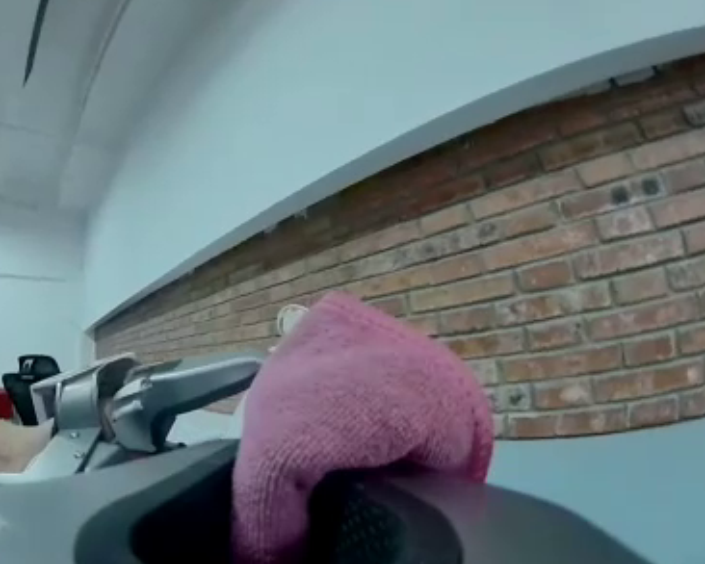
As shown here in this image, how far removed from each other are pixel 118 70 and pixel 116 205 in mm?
1140

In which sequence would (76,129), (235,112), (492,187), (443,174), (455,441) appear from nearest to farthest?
(455,441)
(492,187)
(443,174)
(235,112)
(76,129)

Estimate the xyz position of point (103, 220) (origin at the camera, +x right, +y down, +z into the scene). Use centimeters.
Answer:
(-251.8, -69.6, 225.7)

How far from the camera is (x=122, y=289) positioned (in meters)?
1.634

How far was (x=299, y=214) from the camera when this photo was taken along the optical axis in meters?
0.936

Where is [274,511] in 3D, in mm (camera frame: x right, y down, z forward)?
(-20, 69, 70)

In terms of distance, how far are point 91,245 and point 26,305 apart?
1.297 meters

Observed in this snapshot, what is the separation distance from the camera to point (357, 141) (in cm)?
67.4

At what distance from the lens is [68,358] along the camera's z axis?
254.2 centimetres

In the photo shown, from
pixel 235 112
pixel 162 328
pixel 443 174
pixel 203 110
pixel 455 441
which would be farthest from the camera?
pixel 162 328

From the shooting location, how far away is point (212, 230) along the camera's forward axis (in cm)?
98.7

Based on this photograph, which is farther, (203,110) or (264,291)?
(203,110)

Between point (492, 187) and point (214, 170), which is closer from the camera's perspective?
point (492, 187)

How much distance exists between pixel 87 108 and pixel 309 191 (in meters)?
2.653

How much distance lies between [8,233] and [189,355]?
150.00 inches

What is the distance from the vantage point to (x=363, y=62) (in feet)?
2.242

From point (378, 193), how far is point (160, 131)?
159.4 cm

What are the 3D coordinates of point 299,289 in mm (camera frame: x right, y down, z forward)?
(-166, 24, 908)

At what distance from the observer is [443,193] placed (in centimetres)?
69.3

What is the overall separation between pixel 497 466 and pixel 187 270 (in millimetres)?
1342

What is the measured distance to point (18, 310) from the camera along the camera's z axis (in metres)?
2.118

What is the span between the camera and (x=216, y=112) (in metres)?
1.074

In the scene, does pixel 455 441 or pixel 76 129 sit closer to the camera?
pixel 455 441
